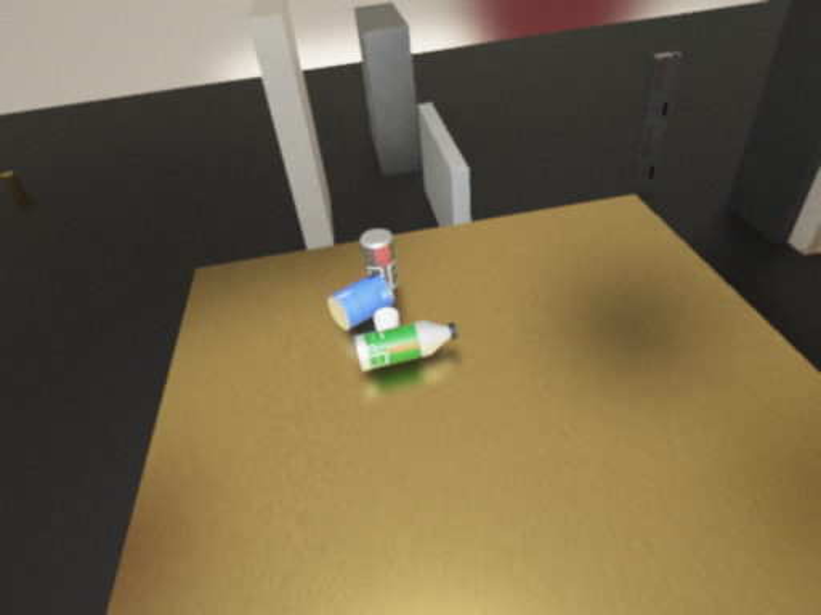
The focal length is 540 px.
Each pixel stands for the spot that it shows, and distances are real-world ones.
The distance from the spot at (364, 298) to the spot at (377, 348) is 13 centimeters.
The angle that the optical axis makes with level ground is 40°.
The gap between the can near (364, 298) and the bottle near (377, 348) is 5 centimeters.
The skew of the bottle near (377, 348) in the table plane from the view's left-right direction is 14°.
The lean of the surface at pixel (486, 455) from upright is 90°.
